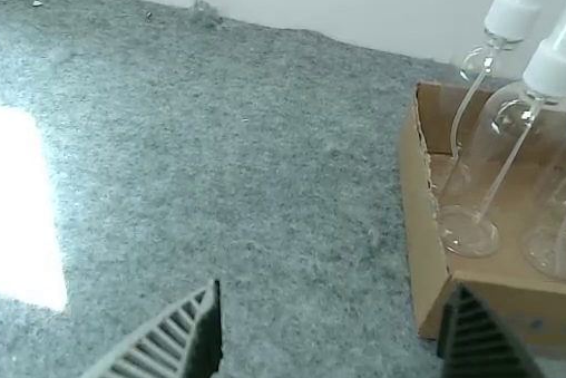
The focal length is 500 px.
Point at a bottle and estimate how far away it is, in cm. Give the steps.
Pixel: (528, 117)
Edges: (491, 96), (565, 146)
Apparent size = sqrt((565 - 491)^2 + (146 - 96)^2) = 89 px
Actual size ≈ 4.3 cm
Distance = focal length * actual size / apparent size = 500 * 4.3 / 89 = 24.2 cm
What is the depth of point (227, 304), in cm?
25.7
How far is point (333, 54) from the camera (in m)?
0.444
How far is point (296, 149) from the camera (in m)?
0.348
